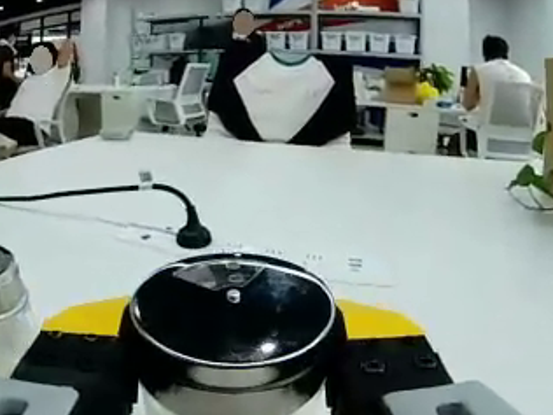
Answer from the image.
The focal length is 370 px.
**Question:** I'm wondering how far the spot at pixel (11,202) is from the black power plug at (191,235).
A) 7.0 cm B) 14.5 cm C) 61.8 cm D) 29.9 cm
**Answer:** D

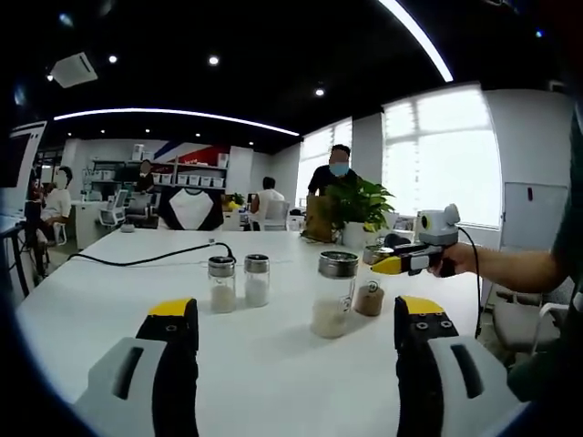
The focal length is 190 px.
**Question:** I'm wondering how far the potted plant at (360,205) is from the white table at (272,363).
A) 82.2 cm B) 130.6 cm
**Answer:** A

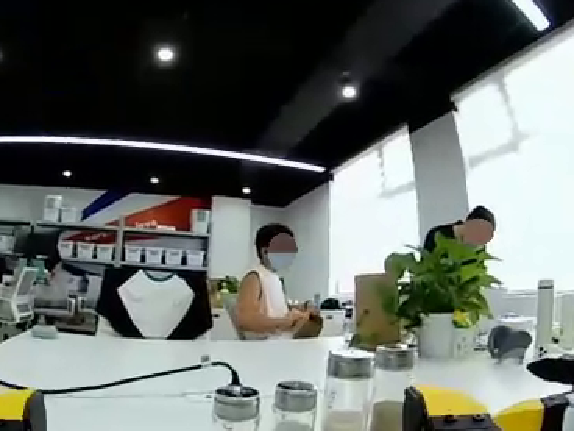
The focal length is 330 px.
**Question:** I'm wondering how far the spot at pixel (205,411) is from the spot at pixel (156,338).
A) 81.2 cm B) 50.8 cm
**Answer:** A

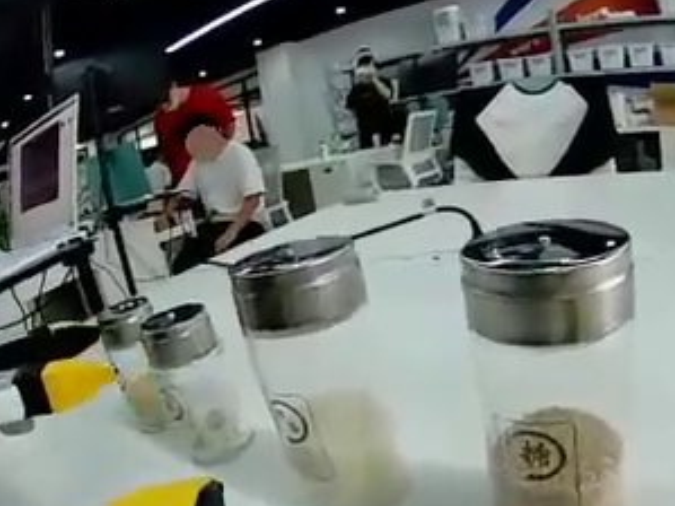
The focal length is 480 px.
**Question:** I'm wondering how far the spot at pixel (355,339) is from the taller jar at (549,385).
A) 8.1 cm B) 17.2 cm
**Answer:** A

